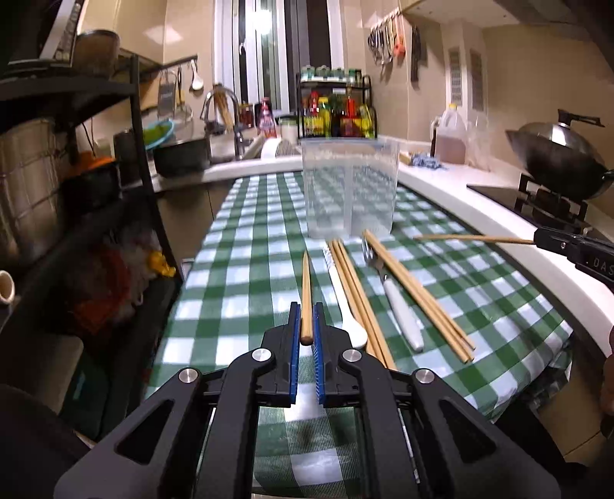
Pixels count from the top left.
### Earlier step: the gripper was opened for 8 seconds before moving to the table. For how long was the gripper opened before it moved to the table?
8 seconds

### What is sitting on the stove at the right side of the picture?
A wok with a lid

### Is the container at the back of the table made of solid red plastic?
No, the container is clear, not solid red.

### How far is the spot at (x=266, y=364) from where the picture was taken, in centimetres?
7.0 centimetres

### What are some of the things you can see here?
Chopsticks, spoon, fork, clear container, checked cloth, wok

### the depth at the green checked cloth located at (x=238, y=276), in centimetres?
29.5 centimetres

